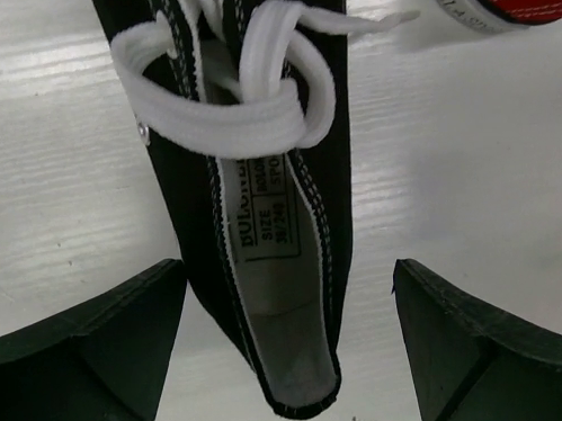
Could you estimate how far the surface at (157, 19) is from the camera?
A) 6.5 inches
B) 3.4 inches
B) 3.4 inches
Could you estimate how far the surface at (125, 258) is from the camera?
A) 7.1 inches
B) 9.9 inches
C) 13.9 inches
A) 7.1 inches
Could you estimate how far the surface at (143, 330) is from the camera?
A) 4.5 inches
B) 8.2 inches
A) 4.5 inches
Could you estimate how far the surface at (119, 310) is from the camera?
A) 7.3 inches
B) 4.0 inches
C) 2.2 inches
B) 4.0 inches
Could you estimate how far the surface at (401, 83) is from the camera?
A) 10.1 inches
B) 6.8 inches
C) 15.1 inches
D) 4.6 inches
B) 6.8 inches
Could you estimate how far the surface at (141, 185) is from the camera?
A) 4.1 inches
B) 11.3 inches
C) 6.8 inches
C) 6.8 inches
